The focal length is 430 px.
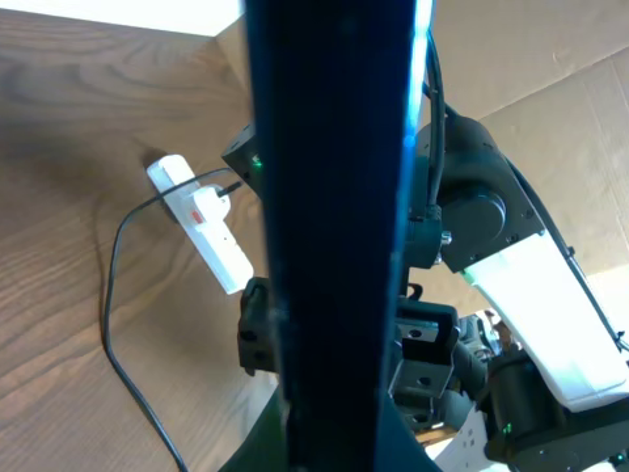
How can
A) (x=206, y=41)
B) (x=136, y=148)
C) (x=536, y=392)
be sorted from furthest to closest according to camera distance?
1. (x=206, y=41)
2. (x=136, y=148)
3. (x=536, y=392)

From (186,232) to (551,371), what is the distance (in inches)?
17.95

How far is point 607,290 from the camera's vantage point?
10.807ft

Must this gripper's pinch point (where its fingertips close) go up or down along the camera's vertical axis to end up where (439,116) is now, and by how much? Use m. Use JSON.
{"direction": "up", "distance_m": 0.101}

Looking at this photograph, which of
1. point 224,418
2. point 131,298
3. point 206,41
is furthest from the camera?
point 206,41

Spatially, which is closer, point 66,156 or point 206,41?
point 66,156

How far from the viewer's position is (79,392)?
374 mm

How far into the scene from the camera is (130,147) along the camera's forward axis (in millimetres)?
555

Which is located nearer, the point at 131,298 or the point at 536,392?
the point at 536,392

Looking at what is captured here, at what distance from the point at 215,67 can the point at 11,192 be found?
56.0cm

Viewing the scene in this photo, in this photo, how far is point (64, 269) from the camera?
409 millimetres

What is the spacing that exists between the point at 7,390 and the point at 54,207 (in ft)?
0.572

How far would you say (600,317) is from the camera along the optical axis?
273 mm

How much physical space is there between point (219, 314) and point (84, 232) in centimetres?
20.1

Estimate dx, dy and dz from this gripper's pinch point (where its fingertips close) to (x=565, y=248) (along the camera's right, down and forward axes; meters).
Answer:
(0.151, -0.026, 0.159)

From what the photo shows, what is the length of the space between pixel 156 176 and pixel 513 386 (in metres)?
0.474

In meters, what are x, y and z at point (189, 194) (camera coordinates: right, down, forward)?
(-0.160, -0.053, 0.556)

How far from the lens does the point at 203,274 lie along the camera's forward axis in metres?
0.580

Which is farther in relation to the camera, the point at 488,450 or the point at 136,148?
the point at 136,148

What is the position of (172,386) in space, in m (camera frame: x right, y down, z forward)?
(-0.152, 0.161, 0.462)

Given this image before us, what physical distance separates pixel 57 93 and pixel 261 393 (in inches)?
17.42

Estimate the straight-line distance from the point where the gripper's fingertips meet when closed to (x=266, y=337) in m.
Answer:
0.097

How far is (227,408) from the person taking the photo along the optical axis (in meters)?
0.517

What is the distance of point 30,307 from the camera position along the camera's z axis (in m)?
0.368

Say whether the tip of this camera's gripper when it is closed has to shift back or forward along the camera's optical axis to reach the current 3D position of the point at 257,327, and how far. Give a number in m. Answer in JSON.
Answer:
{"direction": "forward", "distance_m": 0.091}

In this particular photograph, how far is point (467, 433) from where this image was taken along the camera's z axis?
0.394 metres

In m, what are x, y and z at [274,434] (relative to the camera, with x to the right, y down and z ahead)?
(-0.006, 0.029, 0.063)
